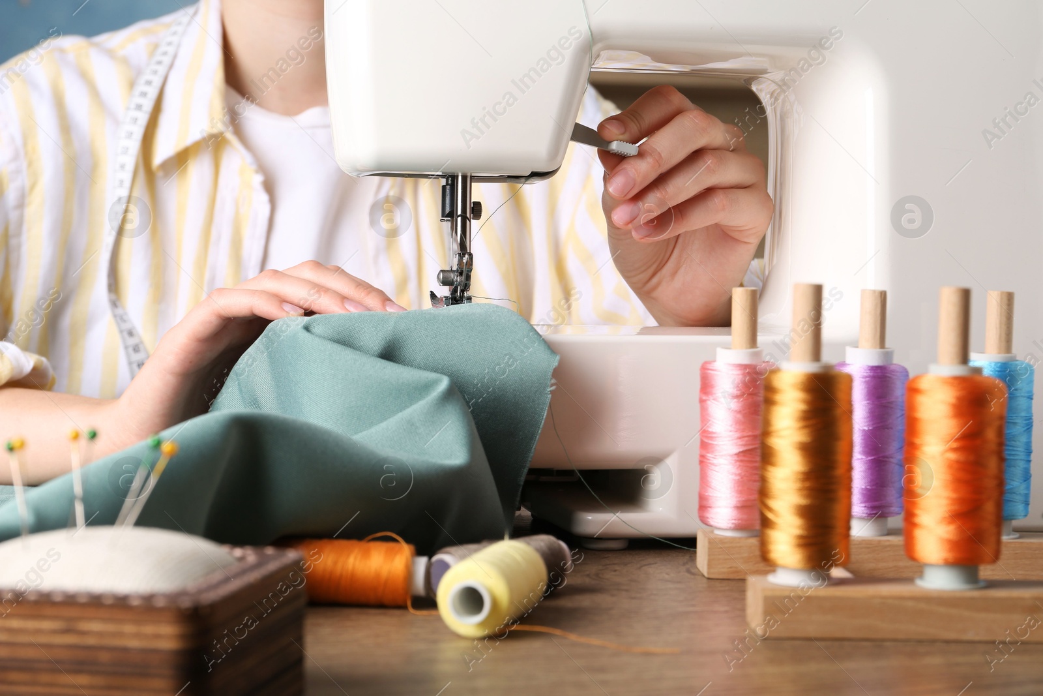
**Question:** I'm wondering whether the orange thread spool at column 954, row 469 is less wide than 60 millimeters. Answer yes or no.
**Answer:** Yes.

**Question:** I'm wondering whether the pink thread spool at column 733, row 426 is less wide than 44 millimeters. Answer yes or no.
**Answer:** Yes.

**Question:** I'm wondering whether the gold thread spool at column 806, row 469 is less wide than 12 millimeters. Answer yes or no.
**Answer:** No.

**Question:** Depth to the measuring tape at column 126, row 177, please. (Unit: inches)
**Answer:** The camera is 33.7 inches from the measuring tape at column 126, row 177.

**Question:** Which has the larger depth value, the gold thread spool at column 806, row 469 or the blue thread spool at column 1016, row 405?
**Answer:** I'd go with the blue thread spool.

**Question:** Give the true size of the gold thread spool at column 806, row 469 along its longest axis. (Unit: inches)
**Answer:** I'd guess 2.3 inches.

